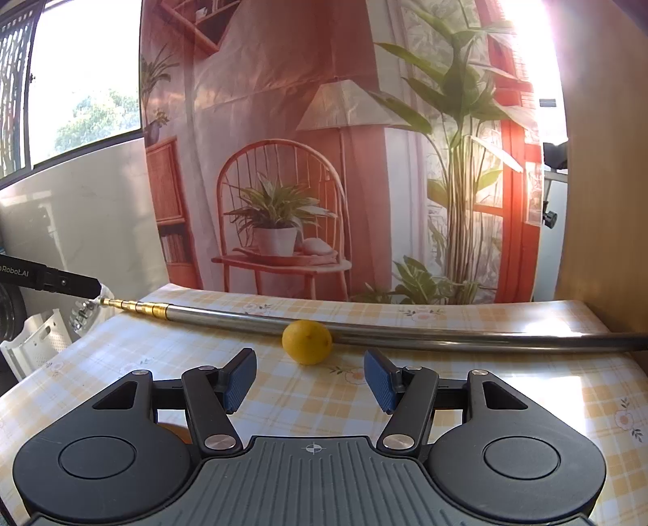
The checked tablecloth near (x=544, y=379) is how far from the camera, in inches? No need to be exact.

10 in.

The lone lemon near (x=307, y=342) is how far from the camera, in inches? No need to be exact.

13 in.

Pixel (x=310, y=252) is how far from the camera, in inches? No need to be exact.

33 in.

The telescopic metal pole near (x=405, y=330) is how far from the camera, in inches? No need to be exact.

14 in.

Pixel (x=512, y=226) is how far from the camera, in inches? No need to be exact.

23 in.

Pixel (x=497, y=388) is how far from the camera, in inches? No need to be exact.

3 in.

